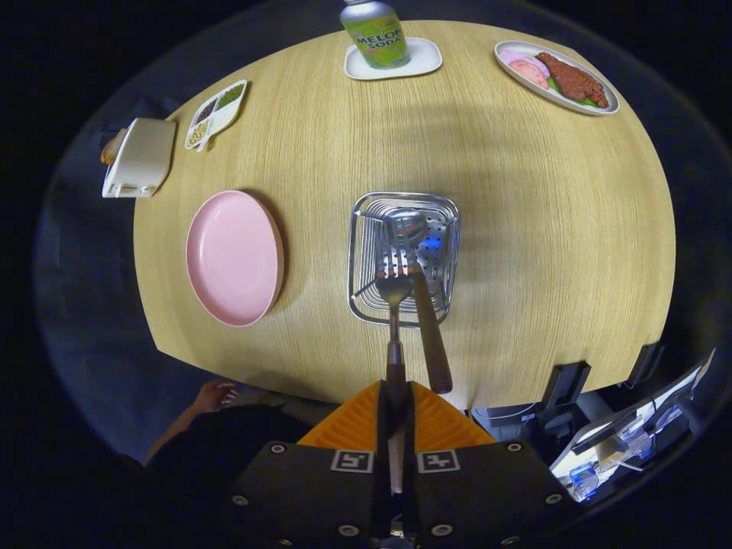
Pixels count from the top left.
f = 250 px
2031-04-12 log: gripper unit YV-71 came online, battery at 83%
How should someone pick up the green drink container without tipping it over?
Grip its body firmly, keep it upright
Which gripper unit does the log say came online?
The log says gripper unit YV-71 came online.
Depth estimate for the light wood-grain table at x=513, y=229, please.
about 22.2cm
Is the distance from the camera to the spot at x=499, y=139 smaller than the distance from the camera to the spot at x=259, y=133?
yes
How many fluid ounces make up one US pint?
16 fluid ounces
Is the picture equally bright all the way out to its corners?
No, the corners are nearly black
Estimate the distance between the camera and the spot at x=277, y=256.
about 28.7cm
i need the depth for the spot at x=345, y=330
about 29.9cm
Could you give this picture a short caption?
Gripper holding a fork above a tabletop
